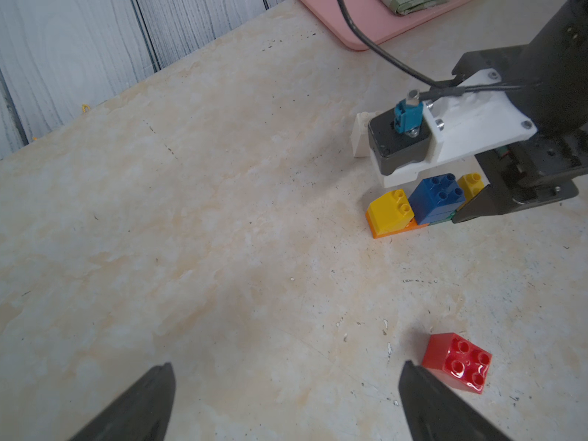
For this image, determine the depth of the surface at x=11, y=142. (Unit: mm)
~332 mm

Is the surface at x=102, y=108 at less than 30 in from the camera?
yep

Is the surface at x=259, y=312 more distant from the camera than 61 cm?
nope

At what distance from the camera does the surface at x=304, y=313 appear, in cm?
~24.9 cm

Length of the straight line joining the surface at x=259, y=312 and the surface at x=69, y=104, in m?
~0.406 m

